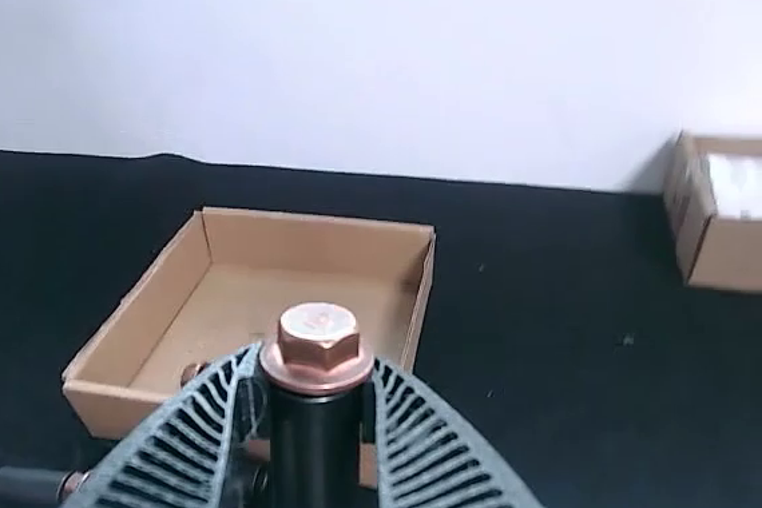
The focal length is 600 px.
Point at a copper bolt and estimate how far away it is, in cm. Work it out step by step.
Position in the image: (317, 356)
Opposite edges: (266, 372), (359, 331)
Size in the image = sqrt((359 - 266)^2 + (372 - 331)^2) = 102 px
Real size: about 2.0 cm
Distance from the camera = focal length * real size / size in the image = 600 * 2.0 / 102 = 11.8 cm
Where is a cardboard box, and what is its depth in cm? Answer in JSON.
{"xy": [214, 294], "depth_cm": 39.3}
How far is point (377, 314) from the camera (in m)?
0.37
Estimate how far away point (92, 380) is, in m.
0.30
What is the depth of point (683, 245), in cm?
38.6
